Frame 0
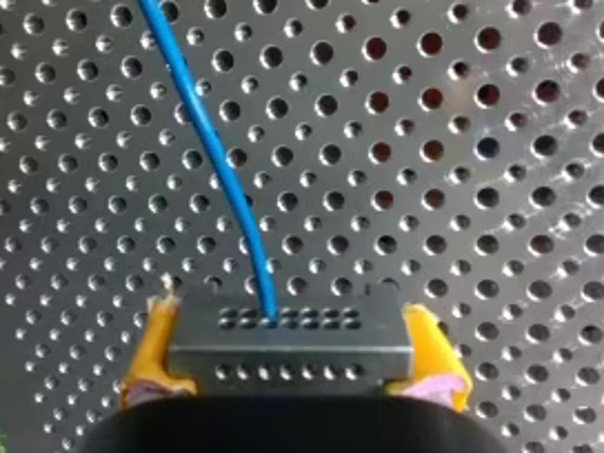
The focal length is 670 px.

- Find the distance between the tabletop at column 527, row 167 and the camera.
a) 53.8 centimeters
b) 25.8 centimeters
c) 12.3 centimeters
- b) 25.8 centimeters
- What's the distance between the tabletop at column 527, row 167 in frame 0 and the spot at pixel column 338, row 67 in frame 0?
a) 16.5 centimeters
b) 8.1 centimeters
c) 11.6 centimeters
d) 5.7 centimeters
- b) 8.1 centimeters
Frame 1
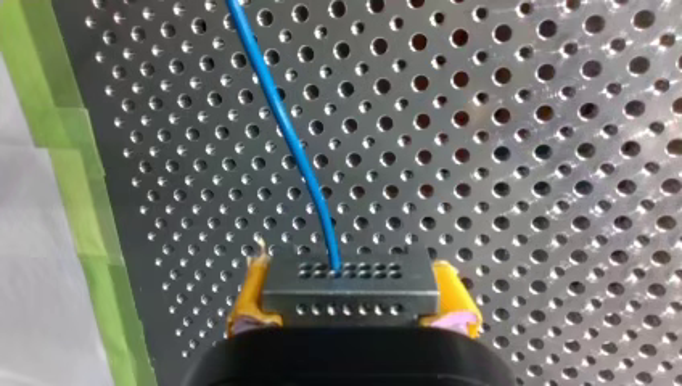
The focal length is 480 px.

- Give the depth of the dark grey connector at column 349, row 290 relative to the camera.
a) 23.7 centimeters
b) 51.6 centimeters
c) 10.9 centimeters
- c) 10.9 centimeters
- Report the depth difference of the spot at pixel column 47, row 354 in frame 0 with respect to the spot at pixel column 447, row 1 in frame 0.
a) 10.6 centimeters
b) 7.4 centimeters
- a) 10.6 centimeters
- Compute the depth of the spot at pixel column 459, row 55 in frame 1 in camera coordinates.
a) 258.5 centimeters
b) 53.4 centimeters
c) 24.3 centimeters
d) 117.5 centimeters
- c) 24.3 centimeters
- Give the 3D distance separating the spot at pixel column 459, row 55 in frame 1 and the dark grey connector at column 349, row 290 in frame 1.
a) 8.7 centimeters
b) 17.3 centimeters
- b) 17.3 centimeters
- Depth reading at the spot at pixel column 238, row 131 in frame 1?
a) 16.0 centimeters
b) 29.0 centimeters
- b) 29.0 centimeters
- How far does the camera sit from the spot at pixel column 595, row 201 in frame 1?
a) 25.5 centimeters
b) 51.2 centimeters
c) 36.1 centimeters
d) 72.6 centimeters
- a) 25.5 centimeters
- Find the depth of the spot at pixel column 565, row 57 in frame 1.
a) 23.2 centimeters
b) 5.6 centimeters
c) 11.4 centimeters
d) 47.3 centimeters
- a) 23.2 centimeters
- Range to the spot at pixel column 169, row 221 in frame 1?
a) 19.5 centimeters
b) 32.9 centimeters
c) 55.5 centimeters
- b) 32.9 centimeters
